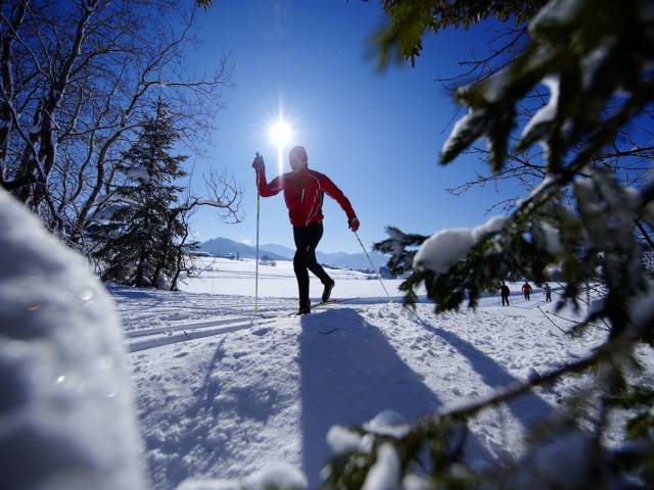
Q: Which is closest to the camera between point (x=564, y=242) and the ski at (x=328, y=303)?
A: Point (x=564, y=242).
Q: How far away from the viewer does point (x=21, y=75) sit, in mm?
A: About 4535 mm.
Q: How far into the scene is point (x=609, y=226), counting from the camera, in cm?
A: About 101 cm.
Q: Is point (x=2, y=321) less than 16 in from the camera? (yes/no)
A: No.
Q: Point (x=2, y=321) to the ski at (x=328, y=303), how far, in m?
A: About 2.78 m.
